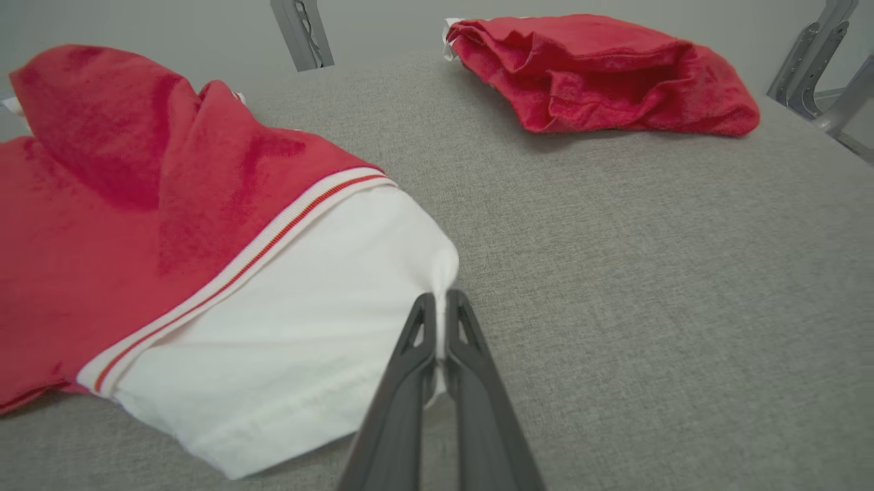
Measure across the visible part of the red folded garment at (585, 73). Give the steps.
Real size ≈ 16.3 cm
Edge pixels: (472, 71), (739, 77)
Size in the image = √((739 − 472)² + (77 − 71)²) = 267 px
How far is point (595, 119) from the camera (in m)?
0.19
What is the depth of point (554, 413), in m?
0.11
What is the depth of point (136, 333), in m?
0.13
